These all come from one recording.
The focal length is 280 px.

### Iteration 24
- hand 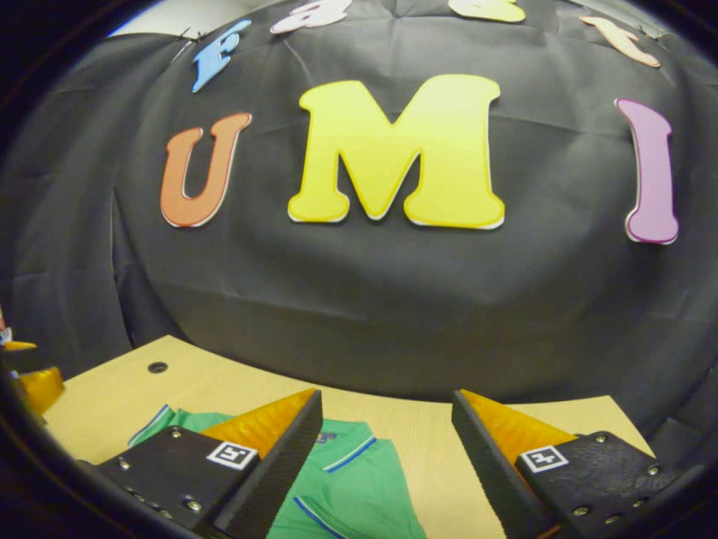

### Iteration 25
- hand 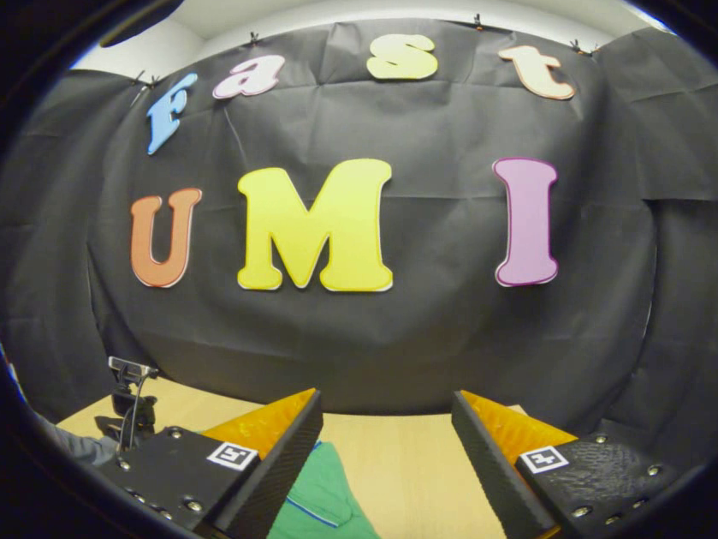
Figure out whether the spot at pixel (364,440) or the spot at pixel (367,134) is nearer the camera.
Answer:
The spot at pixel (364,440).
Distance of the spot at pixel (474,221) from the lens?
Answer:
52.4 cm.
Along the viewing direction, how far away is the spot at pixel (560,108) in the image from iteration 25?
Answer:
47.8 cm.
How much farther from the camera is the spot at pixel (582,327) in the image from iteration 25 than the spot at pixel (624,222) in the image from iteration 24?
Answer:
20.8 cm.
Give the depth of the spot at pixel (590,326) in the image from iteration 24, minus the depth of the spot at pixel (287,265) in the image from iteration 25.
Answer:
-25.5 cm.
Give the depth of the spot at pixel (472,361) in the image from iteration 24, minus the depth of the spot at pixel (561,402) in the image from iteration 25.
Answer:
-10.3 cm.
